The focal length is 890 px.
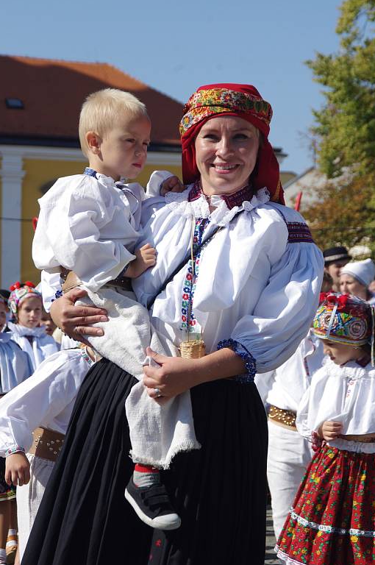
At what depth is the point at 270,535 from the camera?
23.9 ft

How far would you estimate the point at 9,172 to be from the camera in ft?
87.6

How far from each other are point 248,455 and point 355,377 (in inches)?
104

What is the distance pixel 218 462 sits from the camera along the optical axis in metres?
2.80

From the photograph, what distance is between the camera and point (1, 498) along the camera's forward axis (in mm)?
6562

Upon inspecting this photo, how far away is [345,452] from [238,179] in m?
2.71

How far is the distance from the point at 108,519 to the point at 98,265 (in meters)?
0.81

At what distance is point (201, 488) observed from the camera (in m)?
2.77

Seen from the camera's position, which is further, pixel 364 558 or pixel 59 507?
pixel 364 558

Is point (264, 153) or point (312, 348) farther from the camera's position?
point (312, 348)

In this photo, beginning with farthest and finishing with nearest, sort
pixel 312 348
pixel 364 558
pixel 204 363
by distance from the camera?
pixel 312 348 → pixel 364 558 → pixel 204 363

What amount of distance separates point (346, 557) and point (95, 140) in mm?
3024

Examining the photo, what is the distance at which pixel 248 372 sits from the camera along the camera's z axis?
280 centimetres

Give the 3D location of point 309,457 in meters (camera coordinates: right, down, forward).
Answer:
(0.82, 1.18, 5.98)

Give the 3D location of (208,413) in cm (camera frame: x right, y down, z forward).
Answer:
(7, 42, 283)

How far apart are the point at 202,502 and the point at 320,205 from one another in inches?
845

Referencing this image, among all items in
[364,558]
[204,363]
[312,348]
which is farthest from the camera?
[312,348]

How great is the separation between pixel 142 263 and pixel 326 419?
105 inches

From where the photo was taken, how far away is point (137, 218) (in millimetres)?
3142

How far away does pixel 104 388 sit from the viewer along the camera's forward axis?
2.95 metres

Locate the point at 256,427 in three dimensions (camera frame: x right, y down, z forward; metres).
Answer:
(0.22, 0.47, 2.89)

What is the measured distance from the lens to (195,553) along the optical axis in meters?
2.71
